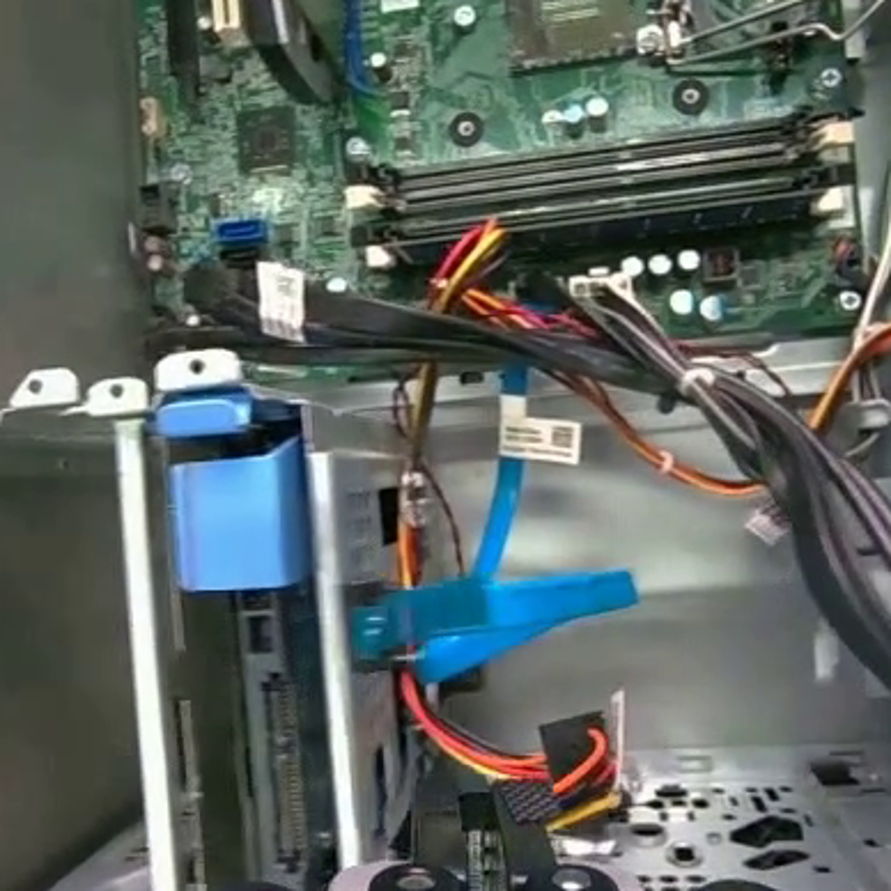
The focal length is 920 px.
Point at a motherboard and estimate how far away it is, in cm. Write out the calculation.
Position in the image: (370, 81)
Opposite edges: (141, 122), (843, 122)
Apparent size = 843 - 141 = 702 px
Actual size ~ 23.8 cm
Depth = focal length * actual size / apparent size = 920 * 23.8 / 702 = 31.2 cm
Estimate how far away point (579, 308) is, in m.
0.255
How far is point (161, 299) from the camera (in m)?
0.329
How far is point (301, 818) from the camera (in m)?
0.187
